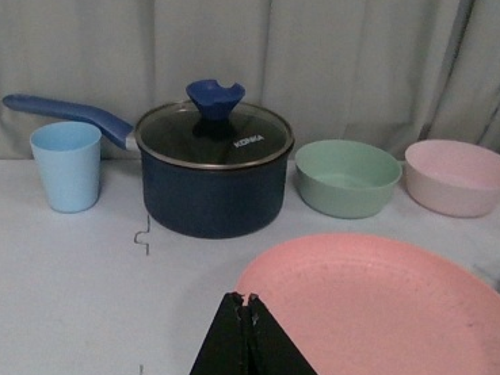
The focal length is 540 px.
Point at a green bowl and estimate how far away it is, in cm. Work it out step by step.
Position in the image: (348, 176)
Edge pixels: (298, 179), (399, 179)
Span in pixels = 399 − 298 = 101 px
True span ≈ 11.2 cm
Distance = focal length × true span / span in pixels = 540 × 11.2 / 101 = 59.9 cm
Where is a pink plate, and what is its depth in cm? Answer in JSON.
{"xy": [423, 352], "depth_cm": 42.2}
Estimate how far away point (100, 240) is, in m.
0.56
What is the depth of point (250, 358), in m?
0.08
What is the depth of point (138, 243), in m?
0.56
